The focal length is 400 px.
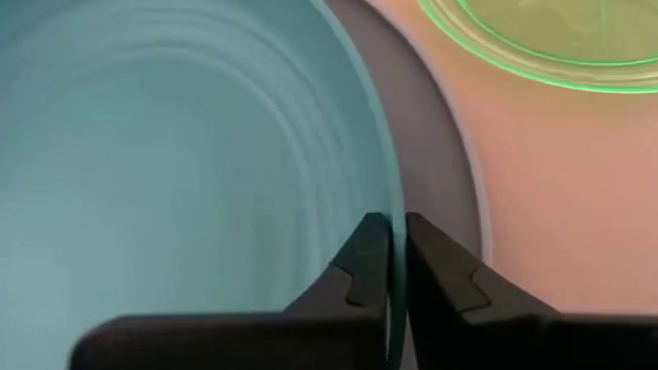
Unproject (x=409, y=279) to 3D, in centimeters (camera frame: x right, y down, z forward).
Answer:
(1.8, 2.1, 9.1)

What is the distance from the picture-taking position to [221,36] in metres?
0.156

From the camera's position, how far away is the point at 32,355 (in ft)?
0.520

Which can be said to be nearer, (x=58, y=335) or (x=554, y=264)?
(x=554, y=264)

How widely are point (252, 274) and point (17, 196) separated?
111 millimetres

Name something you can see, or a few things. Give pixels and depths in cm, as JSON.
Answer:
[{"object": "green plate", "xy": [576, 12], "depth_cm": 14.4}]

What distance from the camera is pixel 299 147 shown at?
5.53 inches

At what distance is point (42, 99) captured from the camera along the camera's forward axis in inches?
6.99

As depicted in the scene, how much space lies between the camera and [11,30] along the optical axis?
0.577 feet

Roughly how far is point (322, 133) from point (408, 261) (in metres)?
0.059

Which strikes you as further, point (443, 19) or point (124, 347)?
point (443, 19)

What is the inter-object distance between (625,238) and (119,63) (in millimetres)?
199

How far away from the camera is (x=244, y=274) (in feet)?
0.469

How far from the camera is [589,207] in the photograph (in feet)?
0.415

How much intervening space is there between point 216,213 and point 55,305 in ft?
0.243

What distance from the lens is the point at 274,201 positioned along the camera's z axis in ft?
0.470

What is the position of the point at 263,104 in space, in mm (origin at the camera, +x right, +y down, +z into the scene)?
(-24, -30, 148)
